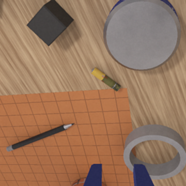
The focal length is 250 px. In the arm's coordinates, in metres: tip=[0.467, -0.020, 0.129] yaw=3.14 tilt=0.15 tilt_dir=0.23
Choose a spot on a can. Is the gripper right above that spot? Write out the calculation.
Can: pixel (142, 33)
Going straight down, the gripper lands at: (136, 37)
Gap right in the picture ≈ 0.005 m
Gap up in the picture ≈ 0.004 m
Picture right, in the arm's axes = (cos(yaw), sin(yaw)) = (cos(3.14), sin(3.14)) = (-1.000, 0.002)
Picture up, in the arm's axes = (-sin(yaw), cos(yaw)) = (-0.002, -1.000)
Move = gap right × picture right + gap up × picture up = 0.005 × (-1.000, 0.002) + 0.004 × (-0.002, -1.000) = (-0.005, -0.004) m
New position = tip + move = (0.467, -0.020) + (-0.005, -0.004) = (0.462, -0.024) m
Distance to move = √((-0.005)² + (-0.004)²) = 0.006 m
Lined up (within 0.02 m)? 0.006 < 0.02, so yes
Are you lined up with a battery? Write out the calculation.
Battery: pixel (105, 79)
Going straight down, the gripper lands at: (136, 37)
Gap right in the picture ≈ -0.039 m
Gap up in the picture ≈ -0.070 m
Picture right, in the arm's axes = (cos(yaw), sin(yaw)) = (cos(3.14), sin(3.14)) = (-1.000, 0.002)
Picture up, in the arm's axes = (-sin(yaw), cos(yaw)) = (-0.002, -1.000)
Move = gap right × picture right + gap up × picture up = -0.039 × (-1.000, 0.002) + (-0.070) × (-0.002, -1.000) = (0.039, 0.070) m
New position = tip + move = (0.467, -0.020) + (0.039, 0.070) = (0.506, 0.050) m
Distance to move = √(0.039² + 0.070²) = 0.080 m
Lined up (within 0.02 m)? 0.080 ≥ 0.02, so no
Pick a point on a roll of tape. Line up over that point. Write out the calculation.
Roll of tape: pixel (159, 135)
Going straight down, the gripper lands at: (136, 37)
Gap right in the picture ≈ 0.040 m
Gap up in the picture ≈ -0.146 m
Picture right, in the arm's axes = (cos(yaw), sin(yaw)) = (cos(3.14), sin(3.14)) = (-1.000, 0.002)
Picture up, in the arm's axes = (-sin(yaw), cos(yaw)) = (-0.002, -1.000)
Move = gap right × picture right + gap up × picture up = 0.040 × (-1.000, 0.002) + (-0.146) × (-0.002, -1.000) = (-0.040, 0.146) m
New position = tip + move = (0.467, -0.020) + (-0.040, 0.146) = (0.427, 0.126) m
Distance to move = √((-0.040)² + 0.146²) = 0.151 m
Already lined up (within 0.02 m)? 0.151 ≥ 0.02, so no
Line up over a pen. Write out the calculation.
Pen: pixel (38, 137)
Going straight down, the gripper lands at: (136, 37)
Gap right in the picture ≈ -0.151 m
Gap up in the picture ≈ -0.189 m
Picture right, in the arm's axes = (cos(yaw), sin(yaw)) = (cos(3.14), sin(3.14)) = (-1.000, 0.002)
Picture up, in the arm's axes = (-sin(yaw), cos(yaw)) = (-0.002, -1.000)
Move = gap right × picture right + gap up × picture up = -0.151 × (-1.000, 0.002) + (-0.189) × (-0.002, -1.000) = (0.151, 0.189) m
New position = tip + move = (0.467, -0.020) + (0.151, 0.189) = (0.618, 0.169) m
Distance to move = √(0.151² + 0.189²) = 0.242 m
Already lined up (within 0.02 m)? 0.242 ≥ 0.02, so no
